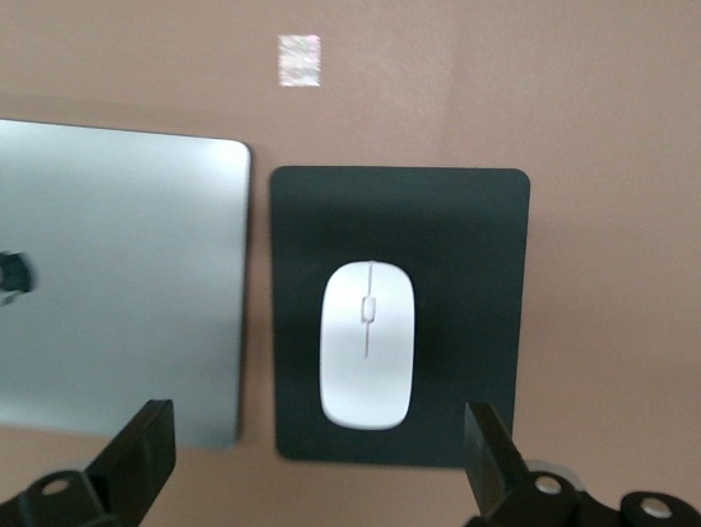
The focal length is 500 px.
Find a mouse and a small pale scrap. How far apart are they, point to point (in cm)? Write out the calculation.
Mouse: at (368, 304), depth: about 31.5 cm
Small pale scrap: at (298, 64), depth: about 30.0 cm
Gap across the image: about 15.4 cm
Depth gap = 31.5 - 30.0 = 1.5 cm
Total distance = sqrt(gap across the image^2 + depth gap^2) = sqrt(15.4^2 + 1.5^2) = 15.5 cm
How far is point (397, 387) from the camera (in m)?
0.325
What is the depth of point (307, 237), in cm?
31.7
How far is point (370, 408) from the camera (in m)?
0.331
